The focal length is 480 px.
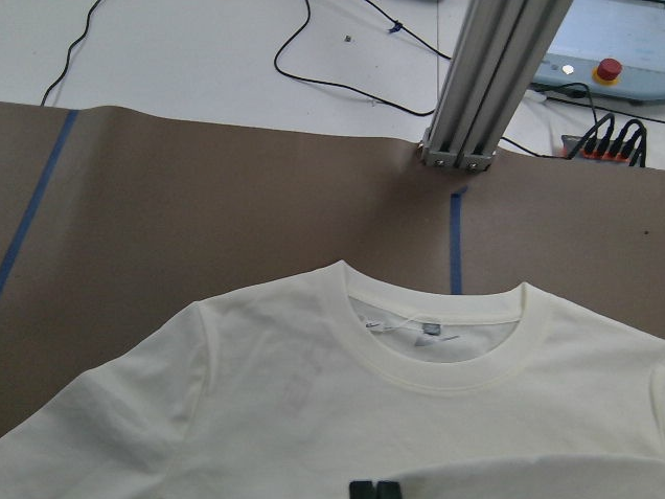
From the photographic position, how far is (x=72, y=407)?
37.5 centimetres

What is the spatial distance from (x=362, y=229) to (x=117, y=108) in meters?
0.289

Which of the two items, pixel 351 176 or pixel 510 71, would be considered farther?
pixel 351 176

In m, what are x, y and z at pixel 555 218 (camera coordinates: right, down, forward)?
(0.217, -0.030, 0.469)

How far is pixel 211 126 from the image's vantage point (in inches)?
19.90

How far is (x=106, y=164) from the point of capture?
0.479 meters

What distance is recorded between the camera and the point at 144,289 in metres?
0.422

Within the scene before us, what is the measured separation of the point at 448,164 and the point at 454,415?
9.40 inches

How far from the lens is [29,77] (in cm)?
66.6

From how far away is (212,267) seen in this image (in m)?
0.434

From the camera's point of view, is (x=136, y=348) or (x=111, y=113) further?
(x=111, y=113)

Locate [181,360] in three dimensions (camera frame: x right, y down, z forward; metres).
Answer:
(-0.123, 0.090, 0.394)

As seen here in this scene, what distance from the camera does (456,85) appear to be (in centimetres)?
39.6

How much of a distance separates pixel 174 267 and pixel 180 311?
1.71 inches

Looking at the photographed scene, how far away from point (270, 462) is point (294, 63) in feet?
1.788

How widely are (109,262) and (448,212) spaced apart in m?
0.316

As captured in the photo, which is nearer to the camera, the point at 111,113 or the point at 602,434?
the point at 602,434

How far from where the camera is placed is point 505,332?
0.416m

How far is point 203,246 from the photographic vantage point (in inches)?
17.44

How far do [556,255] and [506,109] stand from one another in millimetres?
145

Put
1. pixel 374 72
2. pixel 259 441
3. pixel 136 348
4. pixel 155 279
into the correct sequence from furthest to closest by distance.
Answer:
pixel 374 72
pixel 155 279
pixel 136 348
pixel 259 441

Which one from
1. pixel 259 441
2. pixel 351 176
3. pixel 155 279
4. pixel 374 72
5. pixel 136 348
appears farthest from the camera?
pixel 374 72

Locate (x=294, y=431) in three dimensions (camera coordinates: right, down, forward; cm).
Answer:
(-2.9, 14.0, 37.2)
